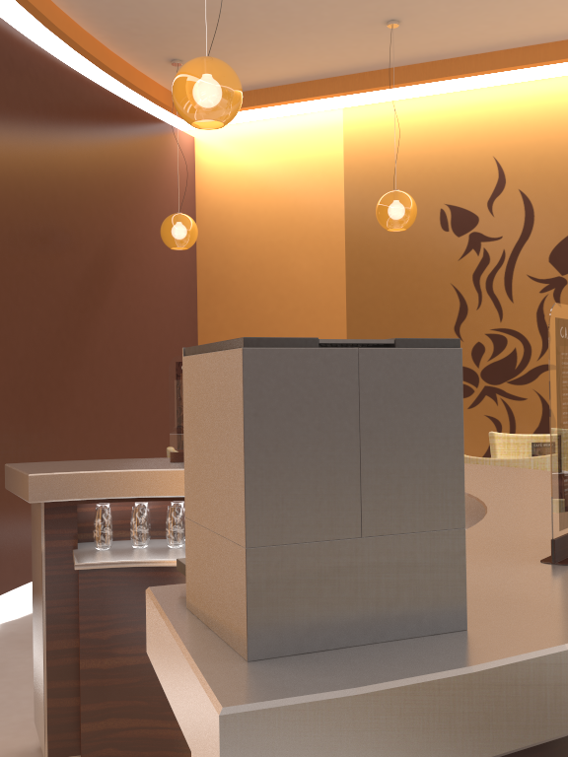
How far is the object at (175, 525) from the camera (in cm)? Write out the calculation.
Opposite edges: (175, 501), (175, 548)
Actual span ≈ 16.7 cm
Span in the image = 548 − 501 = 47 px
Focal length ≈ 870 px
Distance from the camera = focal length × actual span ÷ span in the image = 870 × 16.7 ÷ 47 = 309.1 cm
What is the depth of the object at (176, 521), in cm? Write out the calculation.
Opposite edges: (175, 501), (175, 546)
Actual span ≈ 16.3 cm
Span in the image = 546 − 501 = 45 px
Distance from the camera = focal length × actual span ÷ span in the image = 870 × 16.3 ÷ 45 = 315.1 cm
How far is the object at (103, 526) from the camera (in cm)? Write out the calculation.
Opposite edges: (103, 503), (103, 550)
Actual span ≈ 16.5 cm
Span in the image = 550 − 503 = 47 px
Distance from the camera = focal length × actual span ÷ span in the image = 870 × 16.5 ÷ 47 = 305.4 cm
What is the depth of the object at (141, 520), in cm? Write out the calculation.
Opposite edges: (140, 502), (140, 544)
Actual span ≈ 15.8 cm
Span in the image = 544 − 502 = 42 px
Distance from the camera = focal length × actual span ÷ span in the image = 870 × 15.8 ÷ 42 = 327.3 cm
